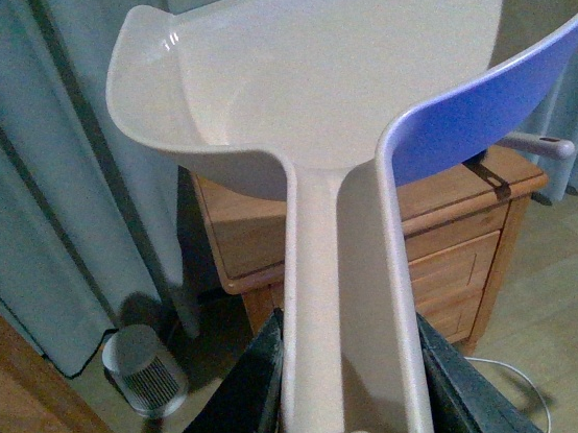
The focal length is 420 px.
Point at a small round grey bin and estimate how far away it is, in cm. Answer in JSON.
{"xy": [141, 360], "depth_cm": 81.9}
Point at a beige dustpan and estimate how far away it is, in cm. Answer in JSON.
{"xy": [318, 94], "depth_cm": 21.8}
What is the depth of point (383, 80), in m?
0.205
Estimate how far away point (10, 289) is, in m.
0.757
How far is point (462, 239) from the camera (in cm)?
63.6
